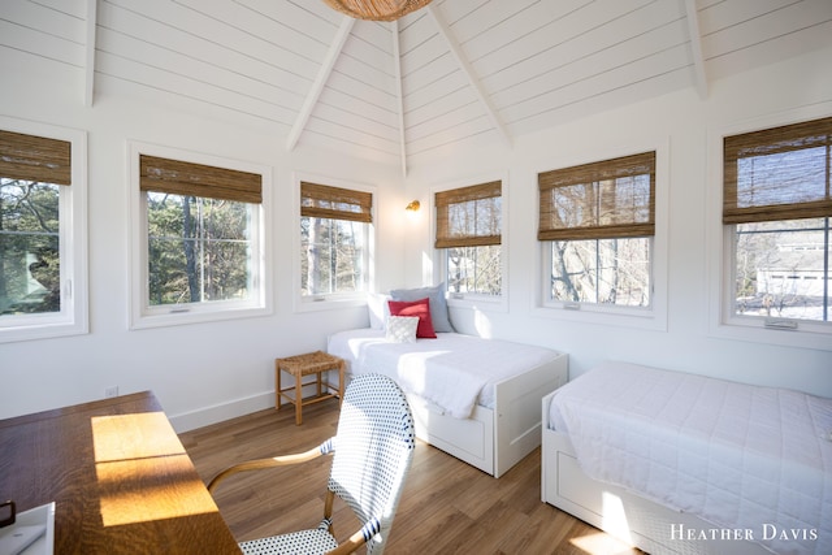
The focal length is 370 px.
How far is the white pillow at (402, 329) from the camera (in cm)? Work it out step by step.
Edge pixels: (386, 329), (417, 329)
Actual size ≈ 27.5 cm
Apparent size = 417 - 386 = 31 px
Depth = focal length * actual size / apparent size = 370 * 27.5 / 31 = 328.2 cm
